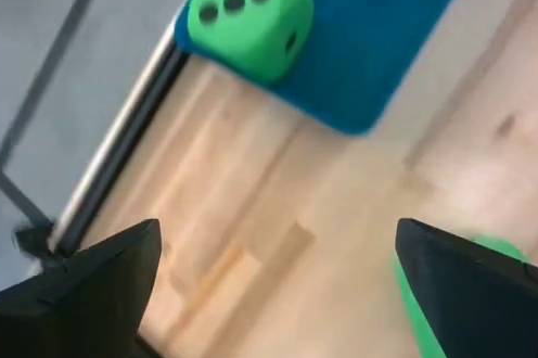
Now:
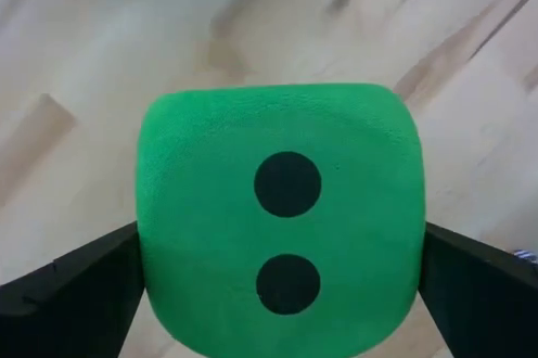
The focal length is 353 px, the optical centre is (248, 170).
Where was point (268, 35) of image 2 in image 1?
[449, 162]
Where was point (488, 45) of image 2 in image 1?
out of view
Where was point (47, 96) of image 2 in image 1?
[295, 223]
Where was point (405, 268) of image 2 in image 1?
moved
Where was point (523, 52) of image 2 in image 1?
out of view
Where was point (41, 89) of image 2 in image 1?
[292, 219]
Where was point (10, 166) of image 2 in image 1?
[274, 271]
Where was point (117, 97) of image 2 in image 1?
[342, 218]
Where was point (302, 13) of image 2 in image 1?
[473, 142]
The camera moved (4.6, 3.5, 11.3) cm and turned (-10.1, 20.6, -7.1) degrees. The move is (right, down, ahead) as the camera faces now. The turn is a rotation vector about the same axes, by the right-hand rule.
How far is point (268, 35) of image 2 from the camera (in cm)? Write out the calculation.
Same point in image 1: (449, 162)
Lens distortion: small
Without the rotation = (449, 162) rotated by (10.1, -20.6, 7.1) degrees = (309, 118)
Disparity in y = 118 - 35 = 83 px
Pixels from centre = 118 - 170 = -52 px
Depth = (focal length * move down - pixels from centre * move ahead) / disparity = (353 * 3.5 - (-52) * 11.3) / 83 = (1235.5 - (-587.6)) / 83 = 1823.1 / 83 = 22.0 cm
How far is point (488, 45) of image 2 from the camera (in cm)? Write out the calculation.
Same point in image 1: out of view, so can't triangulate
Depth ~ 21.8 cm
